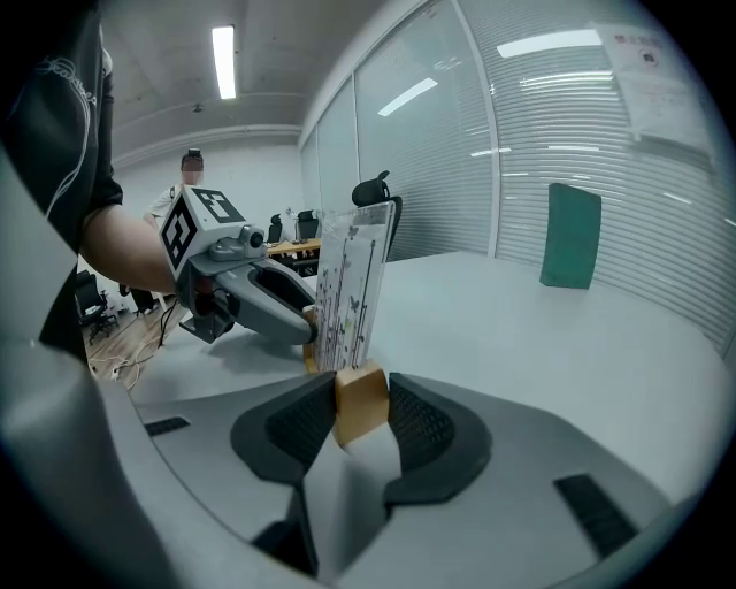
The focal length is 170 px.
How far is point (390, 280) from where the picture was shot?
423mm

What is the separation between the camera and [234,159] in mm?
2322

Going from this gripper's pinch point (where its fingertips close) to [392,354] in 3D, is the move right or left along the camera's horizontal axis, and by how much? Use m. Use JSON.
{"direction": "right", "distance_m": 0.036}

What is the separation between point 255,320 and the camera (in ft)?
0.410

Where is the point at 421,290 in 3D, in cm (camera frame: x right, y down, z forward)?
(11.4, -0.2, 35.3)

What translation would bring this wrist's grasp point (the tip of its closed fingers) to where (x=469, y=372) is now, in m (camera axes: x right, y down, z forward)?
(0.111, 0.029, 0.045)

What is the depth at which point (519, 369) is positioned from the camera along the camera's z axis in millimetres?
139

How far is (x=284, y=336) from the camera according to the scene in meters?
0.131

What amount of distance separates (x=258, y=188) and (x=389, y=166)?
3045mm

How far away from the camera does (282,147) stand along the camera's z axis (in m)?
2.626

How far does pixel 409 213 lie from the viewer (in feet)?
3.267

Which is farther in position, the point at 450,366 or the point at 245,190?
the point at 245,190

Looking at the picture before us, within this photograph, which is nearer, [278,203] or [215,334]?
[215,334]

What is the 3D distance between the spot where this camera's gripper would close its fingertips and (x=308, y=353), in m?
0.072

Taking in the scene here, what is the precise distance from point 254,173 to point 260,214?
832 mm

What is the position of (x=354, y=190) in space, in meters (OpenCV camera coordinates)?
(-0.076, -0.639, 1.007)

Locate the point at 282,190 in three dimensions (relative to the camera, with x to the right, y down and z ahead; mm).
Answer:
(-1663, -1991, 2945)

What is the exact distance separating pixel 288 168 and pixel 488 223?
370.5 cm

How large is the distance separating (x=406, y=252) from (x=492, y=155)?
0.720 m

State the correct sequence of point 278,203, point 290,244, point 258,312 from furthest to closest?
1. point 278,203
2. point 290,244
3. point 258,312

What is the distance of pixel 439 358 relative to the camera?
17.6 cm

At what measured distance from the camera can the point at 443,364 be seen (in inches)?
6.60

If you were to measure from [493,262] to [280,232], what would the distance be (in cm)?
320.8

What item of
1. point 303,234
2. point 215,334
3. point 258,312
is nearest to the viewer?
point 258,312

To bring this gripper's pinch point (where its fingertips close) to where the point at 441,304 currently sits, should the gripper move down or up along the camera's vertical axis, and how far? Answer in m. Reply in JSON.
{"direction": "up", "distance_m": 0.030}

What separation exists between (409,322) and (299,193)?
12.376 feet

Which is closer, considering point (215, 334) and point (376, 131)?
point (215, 334)
